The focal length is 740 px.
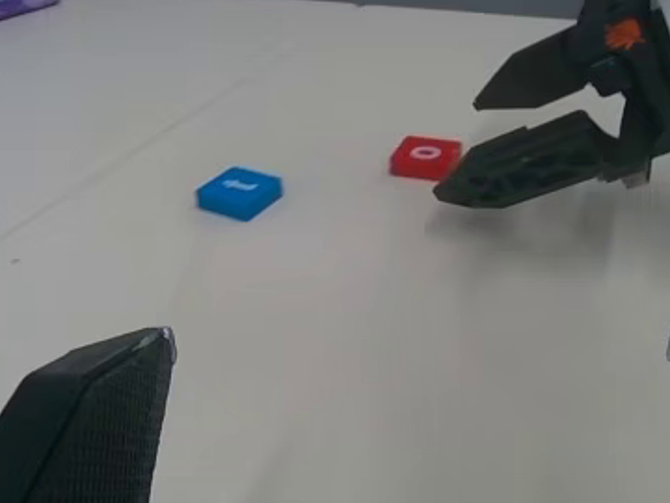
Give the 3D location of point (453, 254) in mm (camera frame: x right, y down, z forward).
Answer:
(49, 1, 302)

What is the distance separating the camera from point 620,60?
0.259 meters

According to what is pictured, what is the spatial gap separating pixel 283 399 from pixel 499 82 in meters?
0.170

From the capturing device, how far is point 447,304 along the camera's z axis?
274 millimetres

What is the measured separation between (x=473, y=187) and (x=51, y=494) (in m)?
0.264

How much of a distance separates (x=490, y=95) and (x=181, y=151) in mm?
175

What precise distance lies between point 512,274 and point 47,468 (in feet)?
0.787

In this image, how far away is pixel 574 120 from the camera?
0.928 ft

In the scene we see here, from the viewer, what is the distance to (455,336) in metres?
0.259

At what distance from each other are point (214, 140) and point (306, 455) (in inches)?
9.73

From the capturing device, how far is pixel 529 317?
0.867 ft

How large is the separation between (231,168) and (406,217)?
9.3cm

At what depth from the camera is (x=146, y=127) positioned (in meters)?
0.456

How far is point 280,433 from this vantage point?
22.6 cm

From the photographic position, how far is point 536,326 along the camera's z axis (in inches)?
10.25

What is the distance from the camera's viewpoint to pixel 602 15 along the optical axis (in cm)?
26.4

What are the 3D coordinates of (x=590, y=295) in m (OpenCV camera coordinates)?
(0.096, 0.016, 0.273)

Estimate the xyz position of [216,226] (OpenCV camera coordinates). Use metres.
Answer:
(-0.053, -0.012, 0.342)
